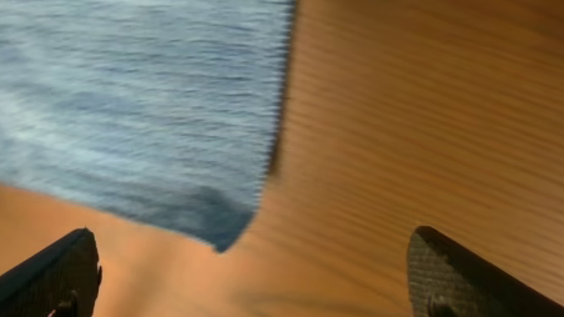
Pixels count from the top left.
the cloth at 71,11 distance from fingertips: 13.1 centimetres
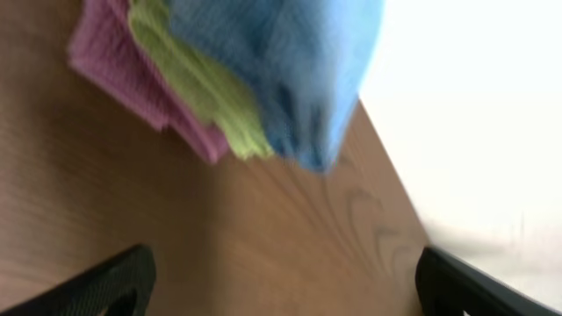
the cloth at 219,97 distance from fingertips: 7.8 centimetres
